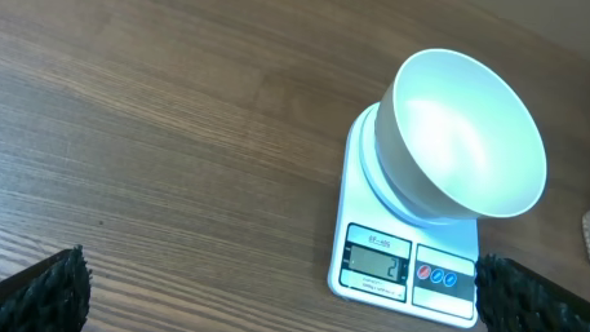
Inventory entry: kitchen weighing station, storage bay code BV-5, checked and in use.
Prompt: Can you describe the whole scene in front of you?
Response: You are looking down at a brown wood-grain surface, most of which is bare on the left. On the right, a white digital scale with a small display and round buttons holds an empty-looking pale bowl. Your two dark gripper fingers reach in from the lower left and lower right, and part of a light-coloured object shows at the right edge.

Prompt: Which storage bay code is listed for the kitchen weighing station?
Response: The listed storage bay code is BV-5.

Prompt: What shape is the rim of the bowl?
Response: Round.

Prompt: depth from camera for the scale at x=408, y=262
Response: 382 mm

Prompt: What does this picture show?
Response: A white bowl rests on a digital kitchen scale on a brown wood-grain surface, with black gripper fingers at the lower edges.

